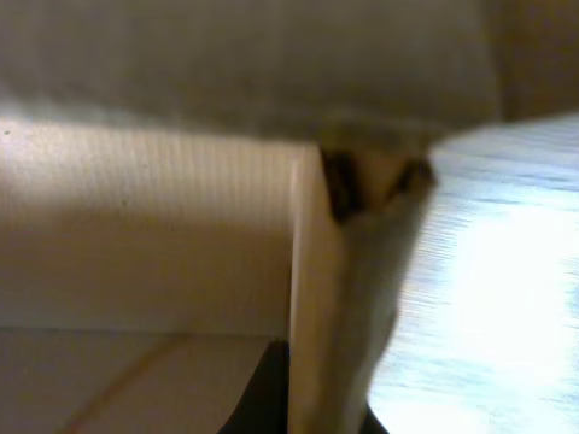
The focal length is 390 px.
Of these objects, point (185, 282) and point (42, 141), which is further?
point (185, 282)

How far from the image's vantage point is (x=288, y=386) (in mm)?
71

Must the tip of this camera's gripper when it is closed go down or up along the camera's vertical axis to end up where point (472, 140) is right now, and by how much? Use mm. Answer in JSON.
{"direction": "up", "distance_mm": 67}

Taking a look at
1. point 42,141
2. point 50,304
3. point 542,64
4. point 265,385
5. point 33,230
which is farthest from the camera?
point 50,304

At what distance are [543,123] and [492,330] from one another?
0.12m

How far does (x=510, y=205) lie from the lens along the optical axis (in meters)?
0.17

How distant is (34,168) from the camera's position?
0.18 m

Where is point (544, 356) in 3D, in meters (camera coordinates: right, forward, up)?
(0.149, 0.221, -0.082)

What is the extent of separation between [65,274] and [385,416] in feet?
0.71

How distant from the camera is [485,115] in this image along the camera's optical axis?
15.6 centimetres

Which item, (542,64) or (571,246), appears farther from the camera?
(571,246)

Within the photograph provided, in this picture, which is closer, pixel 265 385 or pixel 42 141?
pixel 265 385

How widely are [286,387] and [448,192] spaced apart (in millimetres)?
135

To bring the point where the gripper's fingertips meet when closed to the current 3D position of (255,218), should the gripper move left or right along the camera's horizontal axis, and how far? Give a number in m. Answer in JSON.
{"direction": "left", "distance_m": 0.019}

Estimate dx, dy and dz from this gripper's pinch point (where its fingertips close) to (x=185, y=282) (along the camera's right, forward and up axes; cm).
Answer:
(-5.7, 11.0, 0.0)

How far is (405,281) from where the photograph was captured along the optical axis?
203 millimetres

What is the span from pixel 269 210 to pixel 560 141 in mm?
129

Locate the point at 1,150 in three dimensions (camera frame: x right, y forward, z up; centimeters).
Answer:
(-12.7, 17.7, 3.0)

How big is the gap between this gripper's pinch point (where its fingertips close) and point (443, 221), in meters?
0.12

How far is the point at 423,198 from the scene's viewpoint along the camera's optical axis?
17.8 cm

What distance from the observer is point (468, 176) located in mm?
171

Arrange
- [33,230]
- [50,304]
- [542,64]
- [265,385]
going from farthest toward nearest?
[50,304]
[33,230]
[542,64]
[265,385]

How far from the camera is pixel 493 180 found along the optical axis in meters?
0.17

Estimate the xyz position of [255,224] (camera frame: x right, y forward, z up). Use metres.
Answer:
(-0.016, 0.187, -0.004)

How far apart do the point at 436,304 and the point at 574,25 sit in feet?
0.46

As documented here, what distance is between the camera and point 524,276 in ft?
0.64

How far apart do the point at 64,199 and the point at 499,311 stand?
0.751 feet
